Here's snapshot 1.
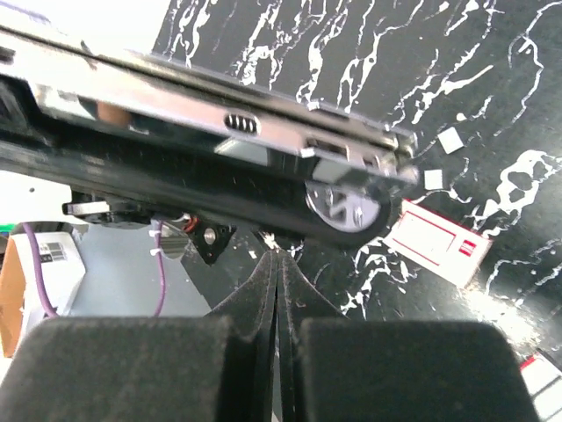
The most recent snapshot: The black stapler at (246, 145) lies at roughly 0.088m from the camera.
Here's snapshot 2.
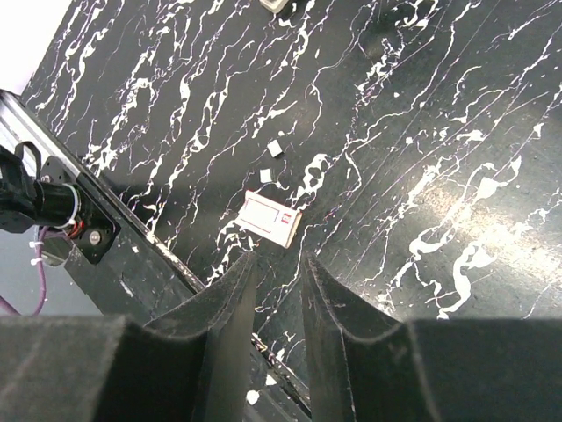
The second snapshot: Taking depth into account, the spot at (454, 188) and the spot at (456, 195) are 0.006m apart.
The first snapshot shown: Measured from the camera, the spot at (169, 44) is 0.524m away.
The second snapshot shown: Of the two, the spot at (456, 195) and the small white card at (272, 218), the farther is the small white card at (272, 218).
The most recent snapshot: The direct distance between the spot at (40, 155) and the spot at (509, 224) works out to 0.608m.
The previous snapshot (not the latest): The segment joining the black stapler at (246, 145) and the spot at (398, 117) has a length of 0.236m.
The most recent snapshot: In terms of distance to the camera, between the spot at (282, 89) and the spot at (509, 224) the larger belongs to the spot at (282, 89).
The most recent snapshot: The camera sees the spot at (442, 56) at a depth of 0.325m.
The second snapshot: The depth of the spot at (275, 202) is 0.368m.
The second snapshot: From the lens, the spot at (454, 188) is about 0.309m away.
